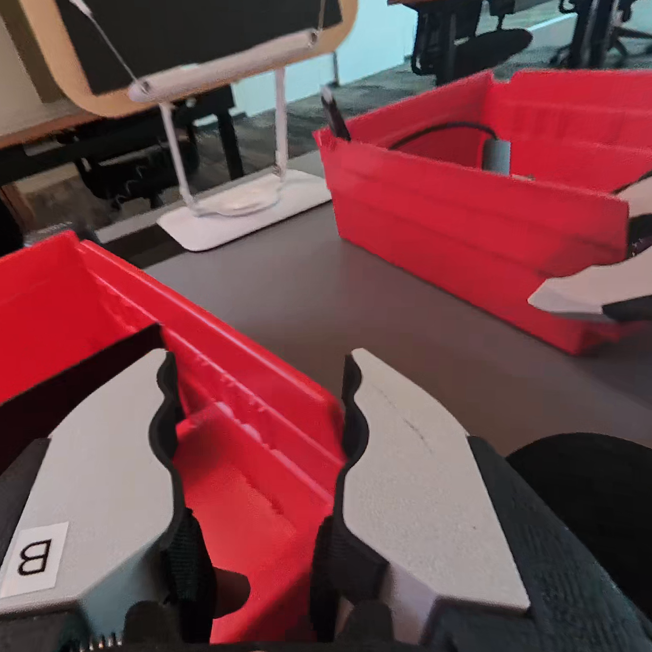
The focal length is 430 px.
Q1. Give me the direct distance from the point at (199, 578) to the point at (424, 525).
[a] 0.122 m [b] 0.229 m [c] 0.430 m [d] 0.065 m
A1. a

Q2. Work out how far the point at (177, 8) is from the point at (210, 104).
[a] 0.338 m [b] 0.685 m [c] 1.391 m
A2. c

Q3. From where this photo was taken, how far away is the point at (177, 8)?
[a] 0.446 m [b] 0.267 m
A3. a

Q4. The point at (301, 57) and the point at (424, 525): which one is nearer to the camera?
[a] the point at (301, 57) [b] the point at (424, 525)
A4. b

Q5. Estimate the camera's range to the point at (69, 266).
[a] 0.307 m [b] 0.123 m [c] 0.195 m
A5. a

